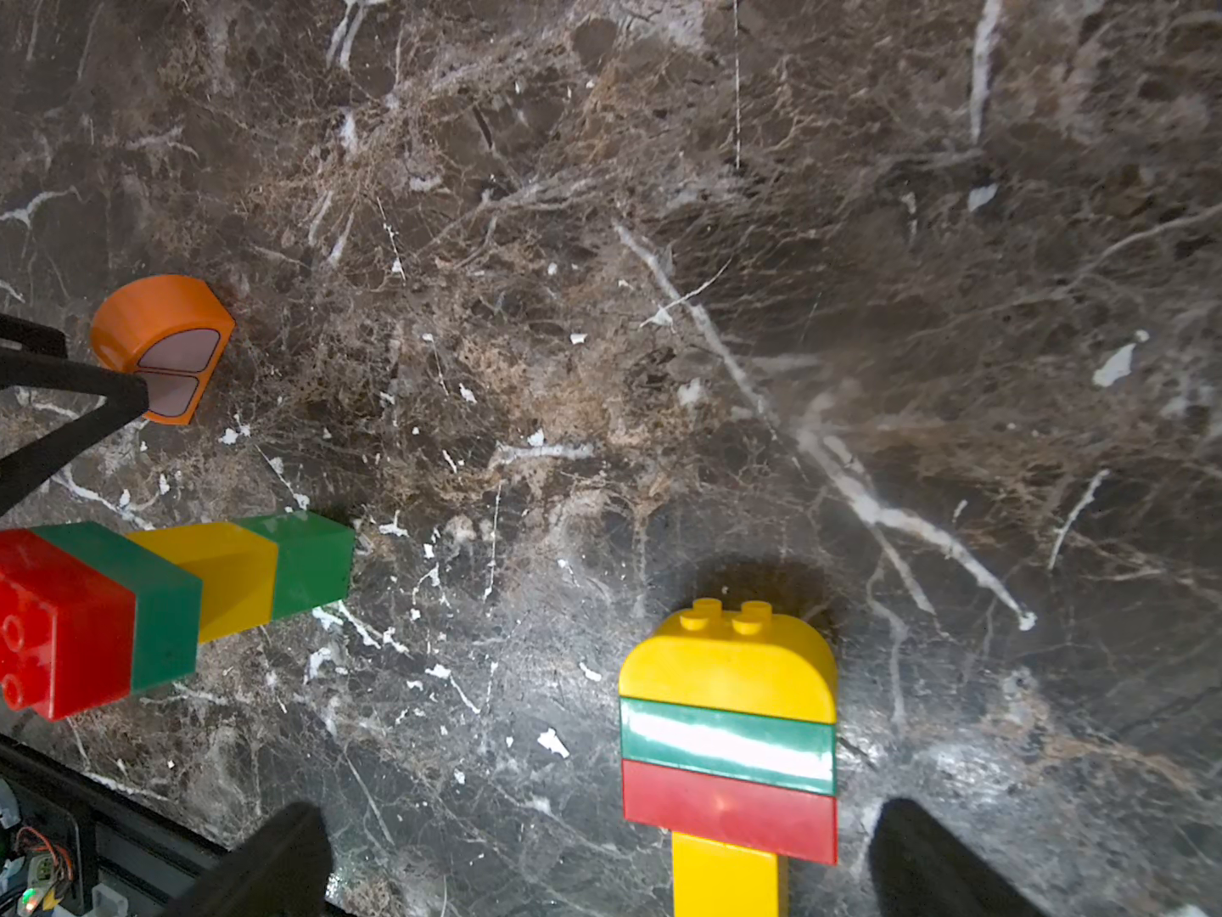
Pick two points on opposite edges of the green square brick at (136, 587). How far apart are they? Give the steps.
True span ≈ 6.1 cm
Edges: (97, 524), (190, 673)
Apparent span = √((190 - 97)² + (673 - 524)²) = 176 px
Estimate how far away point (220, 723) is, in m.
0.32
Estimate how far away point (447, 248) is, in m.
0.23
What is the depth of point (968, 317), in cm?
16.1
